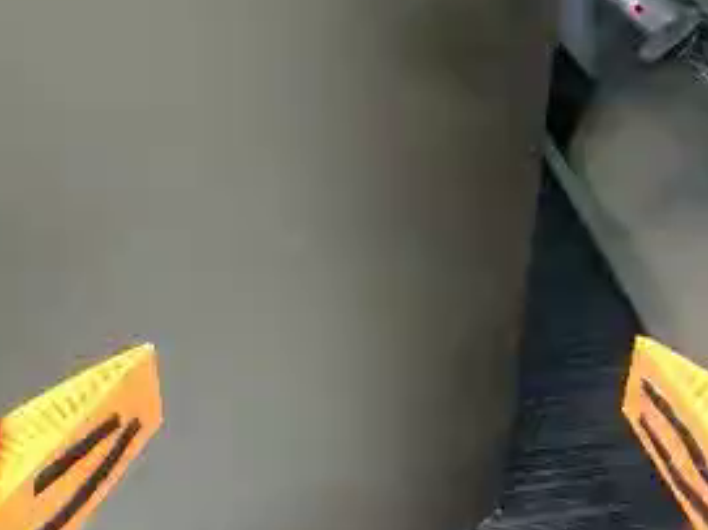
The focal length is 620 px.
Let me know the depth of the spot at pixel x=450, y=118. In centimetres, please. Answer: 52.8 centimetres
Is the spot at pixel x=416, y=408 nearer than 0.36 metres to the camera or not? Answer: no
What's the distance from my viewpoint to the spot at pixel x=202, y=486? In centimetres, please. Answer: 66.0 centimetres
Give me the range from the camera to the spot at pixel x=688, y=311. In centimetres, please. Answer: 112.9 centimetres
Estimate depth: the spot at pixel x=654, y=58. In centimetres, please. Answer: 83.4 centimetres
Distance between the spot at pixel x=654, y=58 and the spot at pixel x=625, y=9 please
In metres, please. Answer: 0.191 metres
